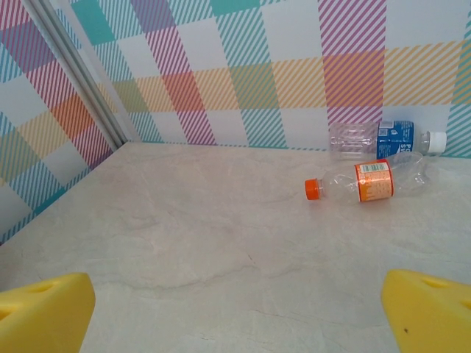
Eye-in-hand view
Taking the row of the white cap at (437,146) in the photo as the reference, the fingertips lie below it.
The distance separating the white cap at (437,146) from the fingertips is 17.4 in.
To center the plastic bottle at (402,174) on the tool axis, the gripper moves 8.5 in to the right and 3.4 in down.
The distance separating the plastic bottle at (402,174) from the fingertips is 13.8 in.
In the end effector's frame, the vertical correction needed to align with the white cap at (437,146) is 2.8 in down.
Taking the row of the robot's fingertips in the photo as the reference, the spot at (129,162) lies above it.
